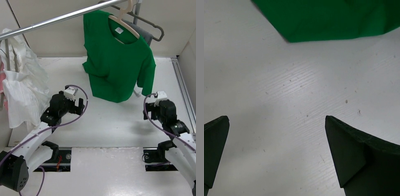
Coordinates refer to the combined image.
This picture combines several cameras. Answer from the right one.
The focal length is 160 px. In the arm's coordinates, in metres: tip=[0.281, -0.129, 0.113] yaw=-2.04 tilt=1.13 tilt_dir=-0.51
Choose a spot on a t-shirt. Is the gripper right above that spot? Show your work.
T-shirt: at (335, 18)
Spot straight below the gripper: (273, 128)
Offset right in the picture ≈ 0.108 m
Offset up in the picture ≈ 0.192 m
Picture right, in the arm's axes = (cos(yaw), sin(yaw)) = (cos(-2.04), sin(-2.04)) = (-0.452, -0.892)
Picture up, in the arm's axes = (-sin(yaw), cos(yaw)) = (0.892, -0.452)
Move = offset right * picture right + offset up * picture up = 0.108 * (-0.452, -0.892) + 0.192 * (0.892, -0.452) = (0.122, -0.183) m
Target = tip + move = (0.281, -0.129) + (0.122, -0.183) = (0.403, -0.312) m
Distance to move = sqrt(0.122^2 + (-0.183)^2) = 0.220 m
Lined up (within 0.02 m)? 0.220 >= 0.02, so no
